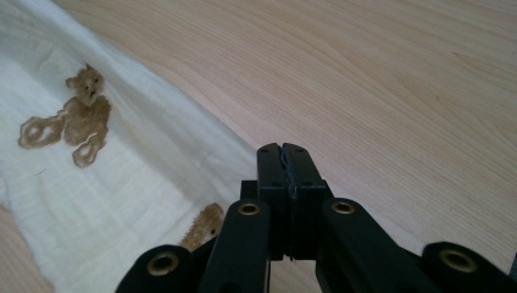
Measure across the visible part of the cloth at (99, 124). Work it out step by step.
Real size ≈ 13.2 cm
Edge pixels: (19, 228), (145, 66)
Size in the image = √((145 - 19)² + (228 - 66)²) = 205 px
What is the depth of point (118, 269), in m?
0.137
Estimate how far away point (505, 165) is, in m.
0.165
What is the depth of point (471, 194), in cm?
15.5
